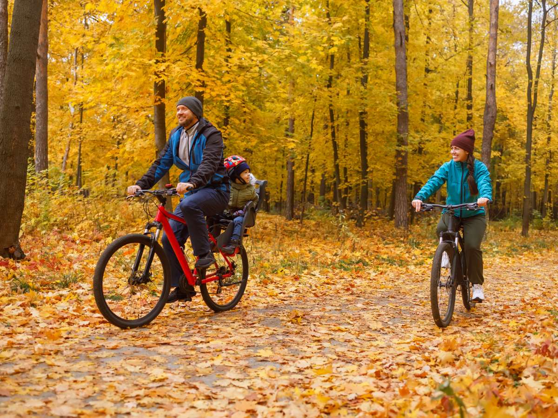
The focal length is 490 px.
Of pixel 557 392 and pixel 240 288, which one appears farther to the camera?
pixel 240 288

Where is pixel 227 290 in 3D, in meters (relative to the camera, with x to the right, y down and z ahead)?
(-0.63, 1.00, 5.94)

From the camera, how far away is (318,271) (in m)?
9.38

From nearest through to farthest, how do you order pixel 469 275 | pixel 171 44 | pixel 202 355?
pixel 202 355
pixel 469 275
pixel 171 44

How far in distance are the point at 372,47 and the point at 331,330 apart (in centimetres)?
1623

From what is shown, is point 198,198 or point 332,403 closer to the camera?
point 332,403

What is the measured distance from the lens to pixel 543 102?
94.9 feet

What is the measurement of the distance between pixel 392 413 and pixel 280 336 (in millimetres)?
2013

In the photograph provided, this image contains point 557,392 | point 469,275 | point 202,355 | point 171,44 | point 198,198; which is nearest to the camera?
point 557,392

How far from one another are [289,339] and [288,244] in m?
8.15

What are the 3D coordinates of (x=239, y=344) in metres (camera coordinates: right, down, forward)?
(-0.35, 1.21, 4.31)

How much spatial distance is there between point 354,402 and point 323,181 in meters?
28.9

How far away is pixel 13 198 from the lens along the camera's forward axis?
6.98 metres

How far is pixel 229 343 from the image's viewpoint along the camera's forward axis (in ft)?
14.2

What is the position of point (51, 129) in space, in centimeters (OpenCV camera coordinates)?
(-1078, -378, 2303)

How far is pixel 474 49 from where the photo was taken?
68.5 ft

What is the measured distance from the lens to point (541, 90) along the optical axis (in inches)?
1133

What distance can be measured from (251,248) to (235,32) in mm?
6589

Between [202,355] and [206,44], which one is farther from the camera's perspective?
[206,44]

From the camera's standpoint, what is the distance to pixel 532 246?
17.4 m

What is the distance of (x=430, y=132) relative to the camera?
1895 cm

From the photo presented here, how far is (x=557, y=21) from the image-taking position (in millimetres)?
25484

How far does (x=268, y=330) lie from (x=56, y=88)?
68.1ft
